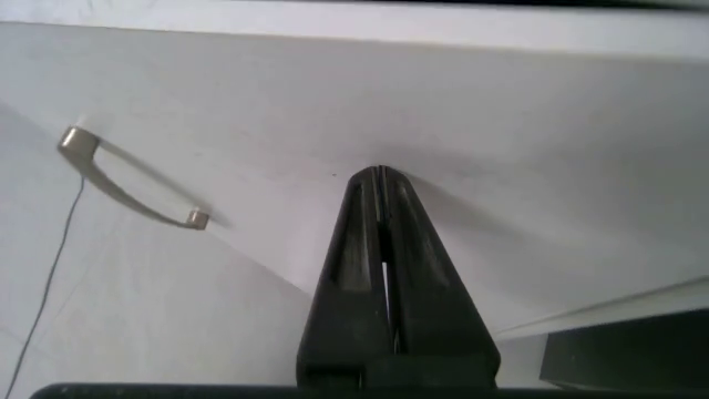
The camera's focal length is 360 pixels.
I need to know which is nearer the camera, the point at <558, 361> or the point at <264, 279>. Format: JSON -> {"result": "point at <558, 361>"}
Could you estimate how far the point at <294, 293> is from the camera? (in inches) Format: JSON -> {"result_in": 36.5}
How far does the camera sit from the point at <217, 374>? (in inches) Format: JSON -> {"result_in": 34.9}
Please report the distance between the lens and the point at <83, 374>. (in inches) Format: JSON -> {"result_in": 37.2}
Tell me the distance from the camera to the point at <543, 368>. (in inches) Format: JSON -> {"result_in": 30.7}
